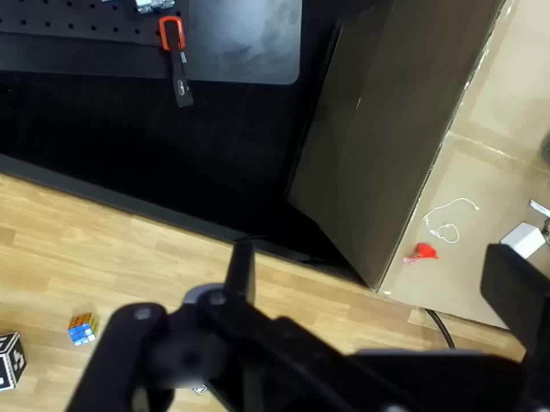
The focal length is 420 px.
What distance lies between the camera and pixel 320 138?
3.936 feet

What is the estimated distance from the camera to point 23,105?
1185 millimetres

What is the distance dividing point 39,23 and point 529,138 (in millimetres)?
708

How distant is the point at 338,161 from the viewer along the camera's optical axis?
1.012 metres

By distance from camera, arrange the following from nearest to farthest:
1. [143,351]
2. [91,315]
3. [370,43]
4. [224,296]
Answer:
[143,351]
[224,296]
[91,315]
[370,43]

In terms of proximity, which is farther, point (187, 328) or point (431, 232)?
point (431, 232)

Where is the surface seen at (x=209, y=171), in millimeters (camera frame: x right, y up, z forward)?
(-207, 108, 1345)

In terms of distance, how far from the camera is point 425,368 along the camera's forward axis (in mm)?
90

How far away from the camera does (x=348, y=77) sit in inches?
43.74

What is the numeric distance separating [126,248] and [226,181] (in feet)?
2.447

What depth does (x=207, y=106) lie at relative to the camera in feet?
4.263

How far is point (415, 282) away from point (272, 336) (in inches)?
25.85

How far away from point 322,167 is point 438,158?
1.644 ft

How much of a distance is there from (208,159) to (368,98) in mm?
582

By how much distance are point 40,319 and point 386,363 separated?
662 millimetres

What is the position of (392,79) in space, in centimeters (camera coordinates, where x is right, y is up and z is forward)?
(23.9, 25.7, 84.3)

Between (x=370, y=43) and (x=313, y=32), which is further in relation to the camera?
(x=313, y=32)

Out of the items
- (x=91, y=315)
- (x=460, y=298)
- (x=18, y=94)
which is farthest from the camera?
(x=18, y=94)

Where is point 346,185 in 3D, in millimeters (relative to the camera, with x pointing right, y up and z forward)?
(158, 45, 924)

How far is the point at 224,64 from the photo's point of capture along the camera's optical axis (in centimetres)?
59.3

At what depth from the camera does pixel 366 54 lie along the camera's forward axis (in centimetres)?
102.6

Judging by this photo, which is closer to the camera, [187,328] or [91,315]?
[187,328]

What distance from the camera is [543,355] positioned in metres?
0.084
